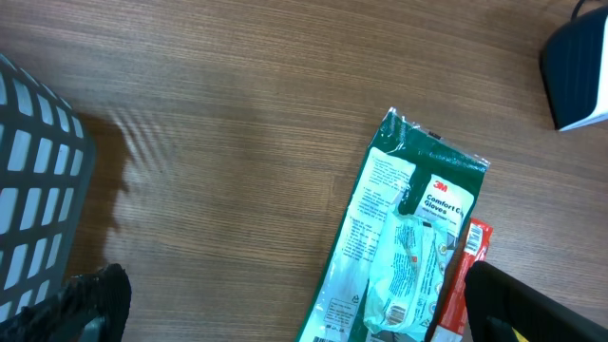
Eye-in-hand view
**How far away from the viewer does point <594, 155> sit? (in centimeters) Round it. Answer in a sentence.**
In camera coordinates, point <594, 155> has a depth of 38 centimeters.

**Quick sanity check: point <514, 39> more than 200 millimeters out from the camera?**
Yes.

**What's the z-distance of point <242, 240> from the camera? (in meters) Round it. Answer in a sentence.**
Along the camera's viewing axis, point <242, 240> is 0.31 meters out.

